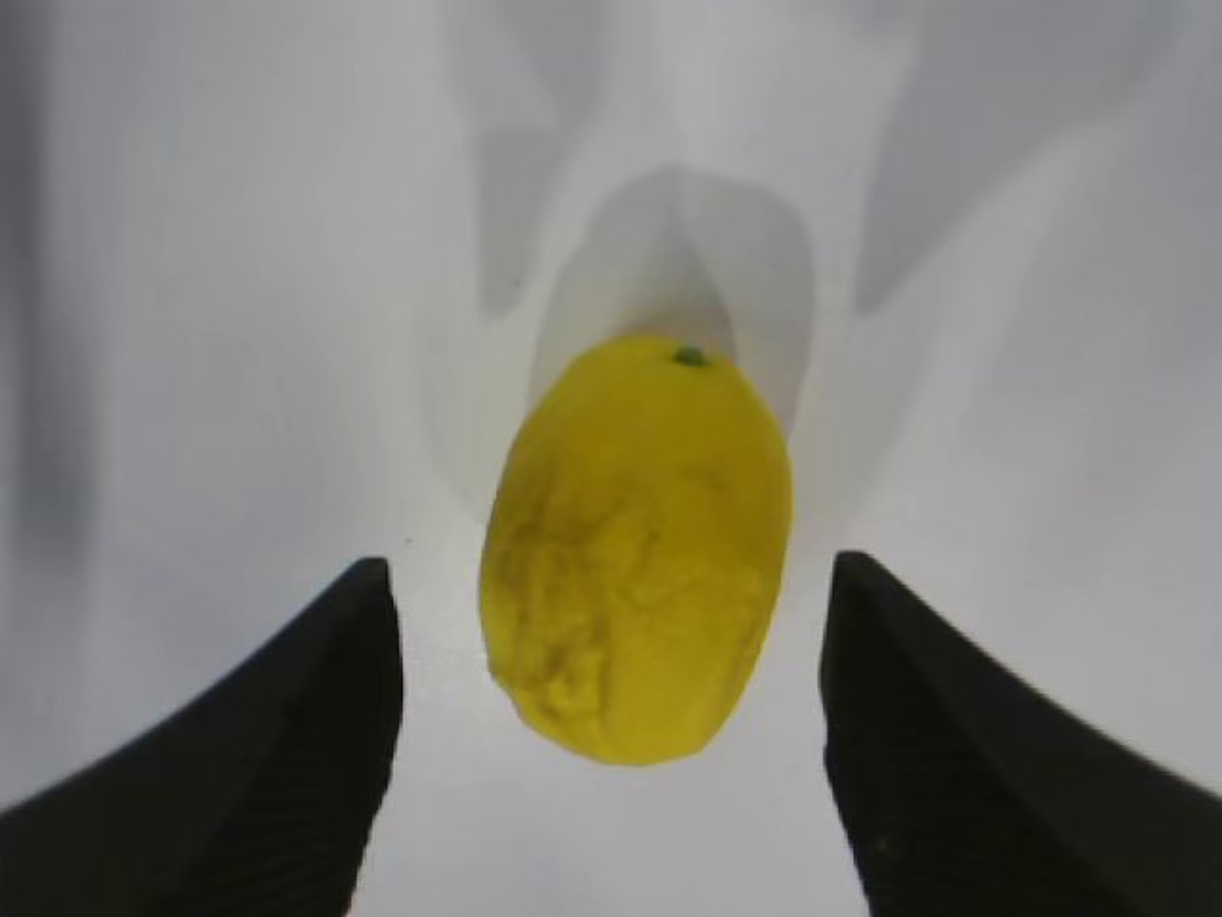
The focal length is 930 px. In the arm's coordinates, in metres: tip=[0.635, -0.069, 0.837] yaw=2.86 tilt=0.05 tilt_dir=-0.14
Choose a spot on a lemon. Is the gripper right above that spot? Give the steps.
Lemon: at (642, 556)
Spot straight below the gripper: (608, 585)
Offset right in the picture ≈ 0.005 m
Offset up in the picture ≈ 0.004 m
Picture right, in the arm's axes = (cos(yaw), sin(yaw)) = (cos(2.86), sin(2.86)) = (-0.961, 0.278)
Picture up, in the arm's axes = (-sin(yaw), cos(yaw)) = (-0.278, -0.961)
Move = offset right · picture right + offset up · picture up = 0.005 · (-0.961, 0.278) + 0.004 · (-0.278, -0.961) = (-0.006, -0.002) m
Target = tip + move = (0.635, -0.069) + (-0.006, -0.002) = (0.629, -0.071) m
Length of the move = √((-0.006)² + (-0.002)²) = 0.006 m
Lined up (within 0.02 m)? 0.006 < 0.02, so yes
